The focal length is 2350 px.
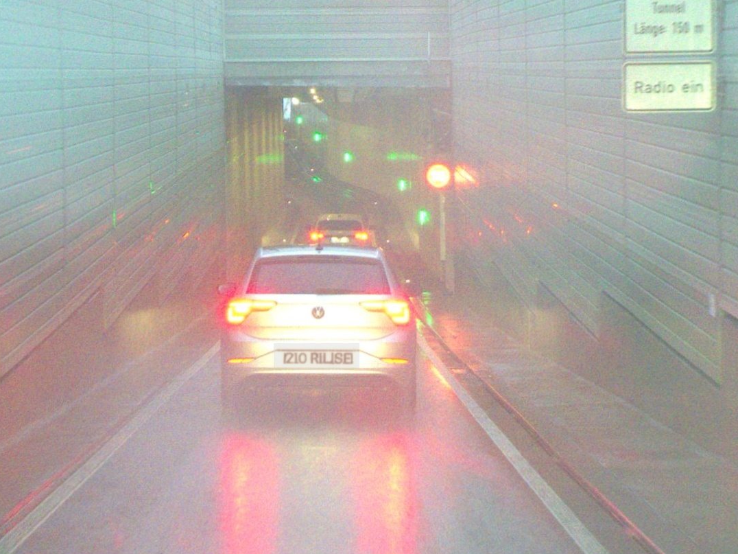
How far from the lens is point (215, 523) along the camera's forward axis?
63.2 ft

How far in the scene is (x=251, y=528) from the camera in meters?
19.1

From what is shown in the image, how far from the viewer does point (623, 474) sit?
591 inches

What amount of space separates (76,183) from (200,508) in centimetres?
290

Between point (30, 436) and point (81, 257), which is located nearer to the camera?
point (30, 436)

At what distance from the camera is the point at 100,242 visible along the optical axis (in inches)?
851

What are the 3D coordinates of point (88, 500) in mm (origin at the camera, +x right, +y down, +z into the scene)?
(-1628, 1285, 13640)

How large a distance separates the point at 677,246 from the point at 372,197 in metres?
3.76

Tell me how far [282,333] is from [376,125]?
14.5 ft

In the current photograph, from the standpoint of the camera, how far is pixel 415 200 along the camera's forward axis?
1509 centimetres

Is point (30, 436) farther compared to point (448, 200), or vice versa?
point (30, 436)

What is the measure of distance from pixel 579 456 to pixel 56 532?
428 cm

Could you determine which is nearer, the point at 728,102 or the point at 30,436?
the point at 728,102

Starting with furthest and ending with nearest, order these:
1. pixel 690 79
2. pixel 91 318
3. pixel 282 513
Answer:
pixel 91 318, pixel 282 513, pixel 690 79

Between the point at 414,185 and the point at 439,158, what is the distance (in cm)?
25

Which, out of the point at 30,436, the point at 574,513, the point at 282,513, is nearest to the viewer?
the point at 574,513

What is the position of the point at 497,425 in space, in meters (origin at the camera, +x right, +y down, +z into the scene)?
(0.82, 0.95, 15.06)

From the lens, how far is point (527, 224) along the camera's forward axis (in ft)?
49.7

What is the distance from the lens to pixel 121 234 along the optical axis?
23.7 meters

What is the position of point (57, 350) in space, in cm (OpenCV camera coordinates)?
(-247, 58, 1859)

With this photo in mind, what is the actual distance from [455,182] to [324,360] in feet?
14.2

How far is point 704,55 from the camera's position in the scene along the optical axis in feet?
49.2

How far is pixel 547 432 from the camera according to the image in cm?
1510
